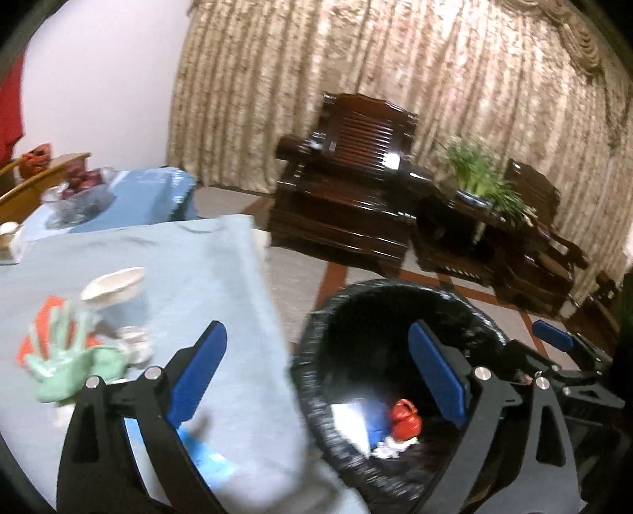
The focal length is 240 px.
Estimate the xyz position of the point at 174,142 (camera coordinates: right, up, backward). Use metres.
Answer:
(-1.467, 1.195, -1.945)

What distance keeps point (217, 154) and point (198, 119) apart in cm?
42.8

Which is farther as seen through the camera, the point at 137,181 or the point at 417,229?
the point at 417,229

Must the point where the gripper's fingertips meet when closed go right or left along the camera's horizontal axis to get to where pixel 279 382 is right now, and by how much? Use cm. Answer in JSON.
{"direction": "left", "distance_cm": 3.8}

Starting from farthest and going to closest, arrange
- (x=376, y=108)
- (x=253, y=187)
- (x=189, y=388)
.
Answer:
(x=253, y=187) → (x=376, y=108) → (x=189, y=388)

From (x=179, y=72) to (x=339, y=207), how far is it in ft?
7.259

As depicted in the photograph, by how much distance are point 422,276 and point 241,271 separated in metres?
1.341

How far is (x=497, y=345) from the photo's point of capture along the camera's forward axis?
295 mm

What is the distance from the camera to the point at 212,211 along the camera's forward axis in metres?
1.663

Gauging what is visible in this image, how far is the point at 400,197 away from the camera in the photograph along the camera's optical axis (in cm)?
120.7

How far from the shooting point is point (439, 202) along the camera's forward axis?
4.698 feet

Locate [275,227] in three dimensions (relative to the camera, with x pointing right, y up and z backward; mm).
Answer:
(-244, 178, -1342)

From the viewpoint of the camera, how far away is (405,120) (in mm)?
1458

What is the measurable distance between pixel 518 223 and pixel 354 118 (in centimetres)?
138.3

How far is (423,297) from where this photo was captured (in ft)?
1.214

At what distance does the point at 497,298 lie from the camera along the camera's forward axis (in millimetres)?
1375

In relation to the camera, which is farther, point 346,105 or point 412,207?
point 346,105

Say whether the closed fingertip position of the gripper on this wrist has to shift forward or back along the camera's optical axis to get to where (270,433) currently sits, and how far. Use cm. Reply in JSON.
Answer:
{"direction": "forward", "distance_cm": 4.5}

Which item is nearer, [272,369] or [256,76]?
[272,369]

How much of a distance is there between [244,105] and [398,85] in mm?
1288

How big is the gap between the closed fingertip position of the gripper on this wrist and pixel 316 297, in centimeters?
98.9

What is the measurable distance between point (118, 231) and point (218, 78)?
81.20 inches

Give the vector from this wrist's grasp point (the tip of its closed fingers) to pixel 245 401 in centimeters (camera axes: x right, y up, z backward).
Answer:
(-7.1, -10.2, -6.9)

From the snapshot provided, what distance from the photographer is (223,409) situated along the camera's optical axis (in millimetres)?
187

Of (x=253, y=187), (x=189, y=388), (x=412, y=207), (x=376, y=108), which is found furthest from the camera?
(x=253, y=187)

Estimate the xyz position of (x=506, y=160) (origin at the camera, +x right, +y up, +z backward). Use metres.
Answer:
(1.591, 0.841, -1.482)

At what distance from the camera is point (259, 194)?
2.095 meters
